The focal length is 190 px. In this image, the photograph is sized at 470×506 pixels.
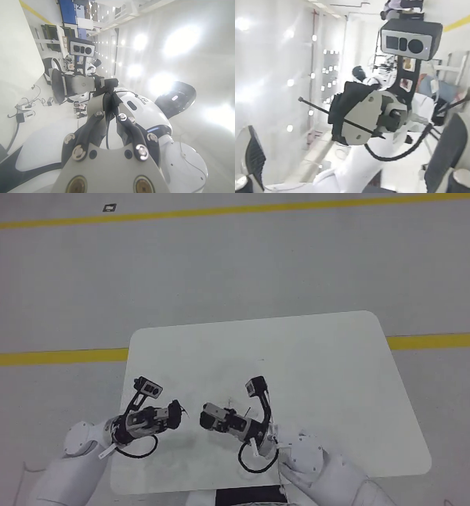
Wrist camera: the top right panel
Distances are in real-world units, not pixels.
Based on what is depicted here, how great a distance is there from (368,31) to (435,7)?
10.243ft

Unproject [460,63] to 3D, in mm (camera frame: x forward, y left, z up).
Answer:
(2678, -1470, 441)

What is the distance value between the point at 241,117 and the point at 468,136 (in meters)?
6.085

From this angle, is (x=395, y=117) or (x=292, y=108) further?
(x=292, y=108)

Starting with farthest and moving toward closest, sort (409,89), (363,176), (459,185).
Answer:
(363,176) → (409,89) → (459,185)

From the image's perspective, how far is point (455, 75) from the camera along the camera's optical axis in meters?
2.684

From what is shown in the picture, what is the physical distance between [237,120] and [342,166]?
18.487ft

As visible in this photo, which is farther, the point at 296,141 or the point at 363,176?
the point at 296,141

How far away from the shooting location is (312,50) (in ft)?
26.753

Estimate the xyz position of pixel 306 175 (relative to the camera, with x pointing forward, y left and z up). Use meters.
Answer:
(7.213, 1.831, -3.181)

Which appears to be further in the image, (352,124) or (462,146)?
(352,124)

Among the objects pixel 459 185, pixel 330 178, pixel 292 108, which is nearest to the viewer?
pixel 459 185

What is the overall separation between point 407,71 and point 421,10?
22.017ft

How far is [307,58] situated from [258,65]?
242.6 cm

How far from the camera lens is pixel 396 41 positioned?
9.42 inches

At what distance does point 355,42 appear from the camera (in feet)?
25.572

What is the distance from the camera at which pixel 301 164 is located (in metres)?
7.569

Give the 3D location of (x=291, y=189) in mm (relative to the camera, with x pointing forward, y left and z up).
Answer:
(453, 152, -236)

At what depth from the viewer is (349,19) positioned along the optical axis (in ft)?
25.055

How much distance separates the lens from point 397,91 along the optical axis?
29.0 centimetres

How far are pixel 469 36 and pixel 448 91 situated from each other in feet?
2.783

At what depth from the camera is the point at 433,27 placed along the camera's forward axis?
8.61 inches

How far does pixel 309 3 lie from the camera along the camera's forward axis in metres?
7.637
